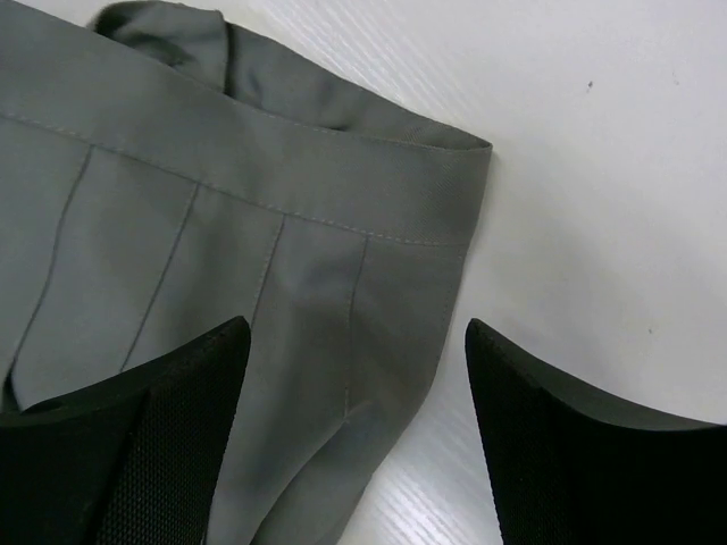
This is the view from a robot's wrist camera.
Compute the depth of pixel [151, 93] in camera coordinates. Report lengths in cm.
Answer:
17.4
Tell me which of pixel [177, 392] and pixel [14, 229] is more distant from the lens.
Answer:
pixel [14, 229]
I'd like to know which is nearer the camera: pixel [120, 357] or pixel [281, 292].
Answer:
pixel [120, 357]
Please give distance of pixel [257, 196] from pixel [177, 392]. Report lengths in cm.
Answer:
11.6
